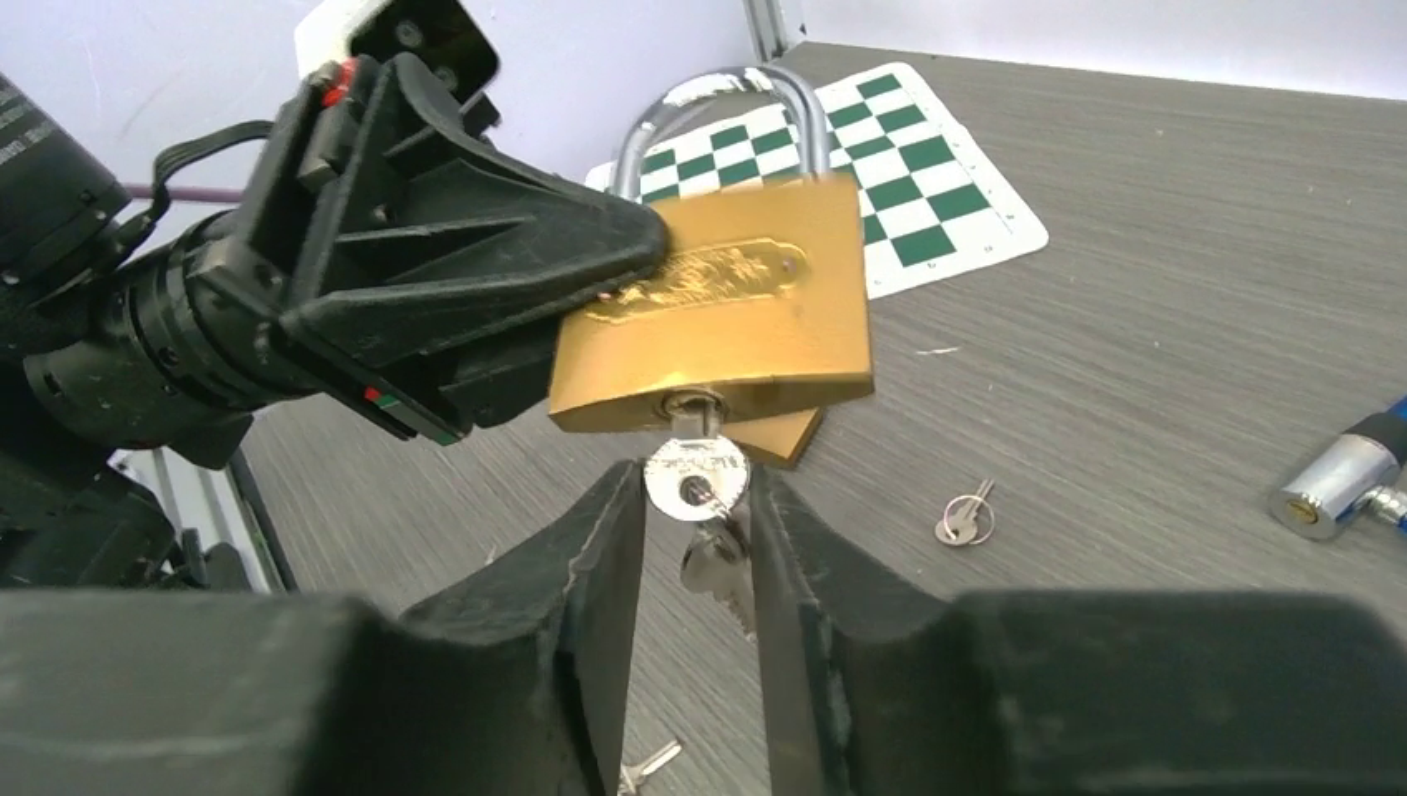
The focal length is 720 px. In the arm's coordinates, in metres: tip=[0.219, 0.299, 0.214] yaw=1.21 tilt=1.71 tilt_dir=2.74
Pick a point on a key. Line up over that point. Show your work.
Key: at (652, 762)
Spot straight below the gripper: (692, 481)
Gap right in the image ≈ -0.086 m
Gap up in the image ≈ 0.025 m (measured in the arm's xy plane; from this camera angle, the point appears below the landing spot)
Image right, in the arm's axes = (cos(yaw), sin(yaw)) = (cos(1.21), sin(1.21)) = (0.353, 0.936)
Image up, in the arm's axes = (-sin(yaw), cos(yaw)) = (-0.936, 0.353)
Move = gap right × image right + gap up × image up = -0.086 × (0.353, 0.936) + 0.025 × (-0.936, 0.353) = (-0.054, -0.072) m
Goal = tip + move = (0.219, 0.299) + (-0.054, -0.072) = (0.165, 0.227) m
Distance to move = √((-0.054)² + (-0.072)²) = 0.090 m
Already lined up (within 0.02 m)? 0.090 ≥ 0.02, so no
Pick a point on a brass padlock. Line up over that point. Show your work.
Brass padlock: at (740, 327)
Spot straight below the gripper: (692, 481)
Gap right in the image ≈ 0.018 m
Gap up in the image ≈ 0.013 m
Image right, in the arm's axes = (cos(yaw), sin(yaw)) = (cos(1.21), sin(1.21)) = (0.353, 0.936)
Image up, in the arm's axes = (-sin(yaw), cos(yaw)) = (-0.936, 0.353)
Move = gap right × image right + gap up × image up = 0.018 × (0.353, 0.936) + 0.013 × (-0.936, 0.353) = (-0.006, 0.021) m
Goal = tip + move = (0.219, 0.299) + (-0.006, 0.021) = (0.213, 0.320) m
Distance to move = √((-0.006)² + 0.021²) = 0.022 m
Already lined up (within 0.02 m)? 0.022 ≥ 0.02, so no
